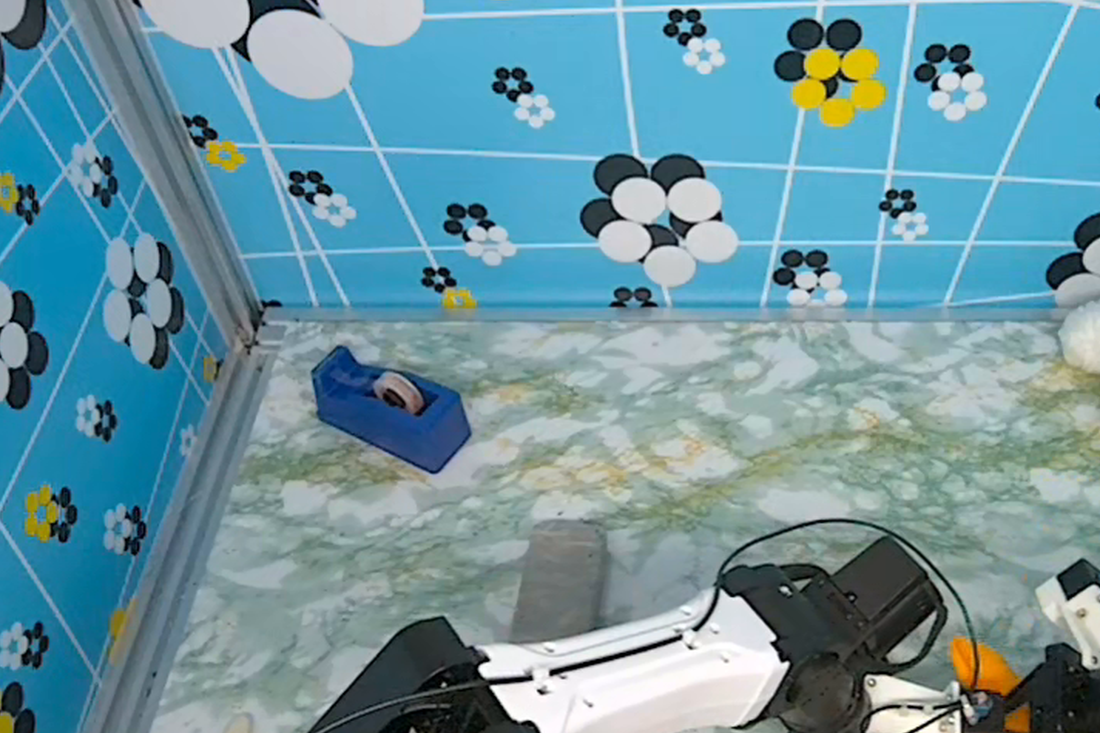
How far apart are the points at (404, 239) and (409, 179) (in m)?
0.07
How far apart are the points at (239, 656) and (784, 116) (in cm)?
69.4
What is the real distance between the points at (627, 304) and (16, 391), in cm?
60.0
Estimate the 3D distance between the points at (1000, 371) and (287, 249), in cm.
76.4
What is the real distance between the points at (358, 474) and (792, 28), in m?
0.58
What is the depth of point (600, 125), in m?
1.09
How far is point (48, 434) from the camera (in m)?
0.93
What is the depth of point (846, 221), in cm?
118.9
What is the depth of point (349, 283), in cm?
124.5
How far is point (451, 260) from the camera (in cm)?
121.1
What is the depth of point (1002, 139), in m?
1.12
